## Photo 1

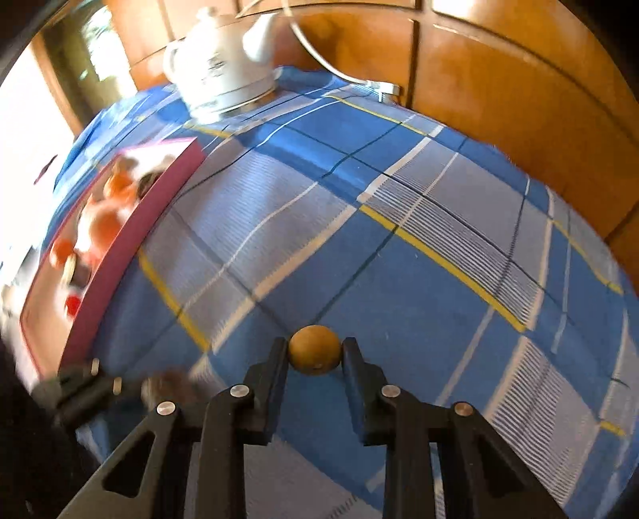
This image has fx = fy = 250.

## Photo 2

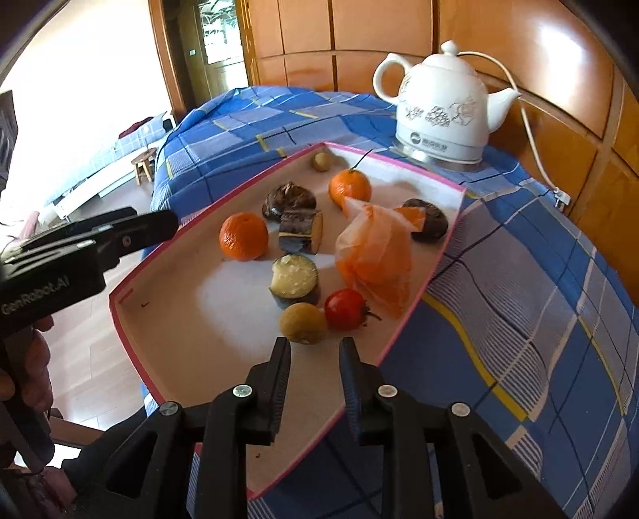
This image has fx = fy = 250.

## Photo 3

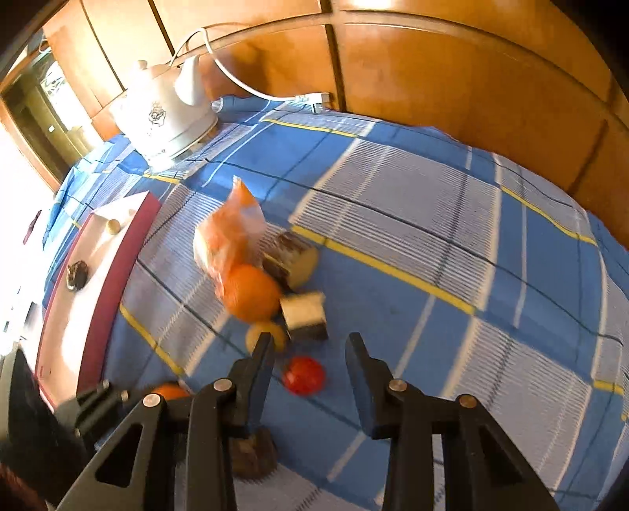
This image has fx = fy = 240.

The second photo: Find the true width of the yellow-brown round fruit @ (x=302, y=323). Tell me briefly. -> It measures about 2.8 cm.
